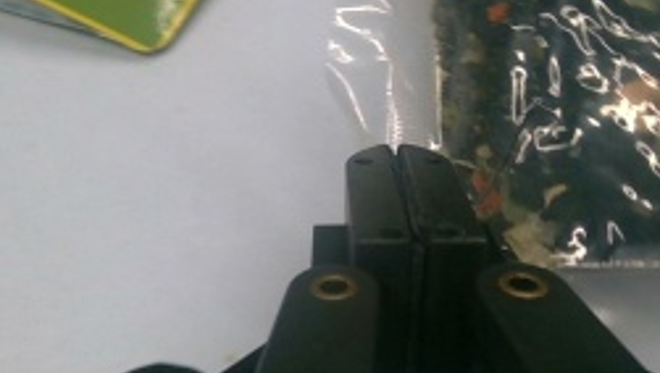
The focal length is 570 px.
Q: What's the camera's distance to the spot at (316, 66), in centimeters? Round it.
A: Somewhere near 16 centimeters.
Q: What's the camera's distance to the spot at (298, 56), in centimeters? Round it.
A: Somewhere near 16 centimeters.
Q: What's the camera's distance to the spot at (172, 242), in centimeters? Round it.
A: Somewhere near 14 centimeters.
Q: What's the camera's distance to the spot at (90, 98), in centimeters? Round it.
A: Somewhere near 16 centimeters.
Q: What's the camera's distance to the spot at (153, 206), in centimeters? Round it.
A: Somewhere near 14 centimeters.
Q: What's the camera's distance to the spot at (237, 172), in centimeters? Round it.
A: Somewhere near 14 centimeters.
